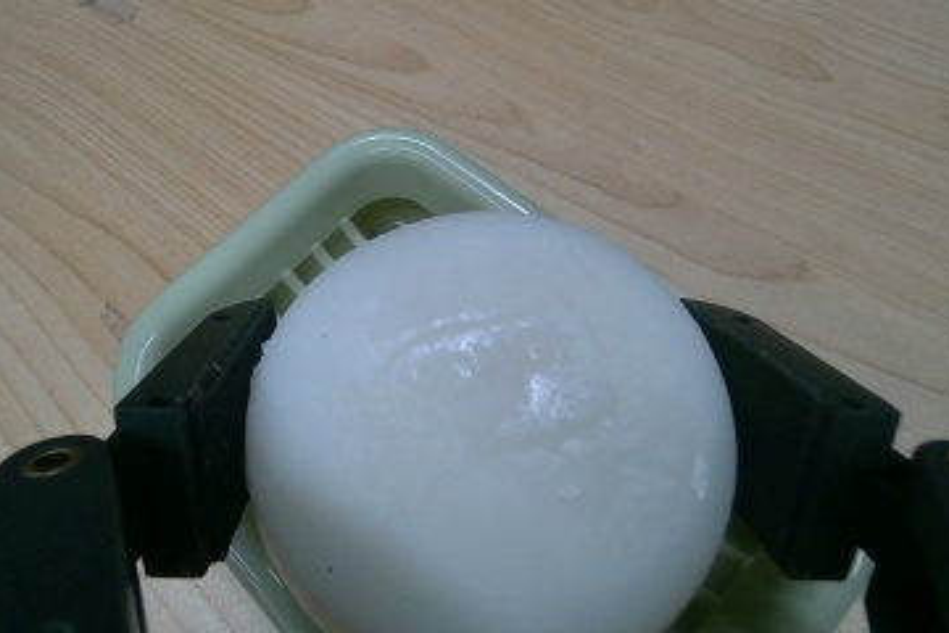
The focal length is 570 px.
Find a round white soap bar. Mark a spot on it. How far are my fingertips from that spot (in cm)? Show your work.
Where the fingertips would meet: pixel (471, 360), depth: about 11.2 cm
Round white soap bar: pixel (491, 449), depth: about 6.9 cm
Ahead = object depth - fingertip depth = 6.9 - 11.2 = -4.3 cm
Right of the fingertips: about -0.1 cm
Down from the fingertips: about 0.8 cm
Straight-line distance = sqrt(ahead^2 + right^2 + down^2) = sqrt((-4.3)^2 + (-0.1)^2 + 0.8^2) = 4.4 cm
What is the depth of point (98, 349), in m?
0.147
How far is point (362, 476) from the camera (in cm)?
6.9
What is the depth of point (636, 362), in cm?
7.3
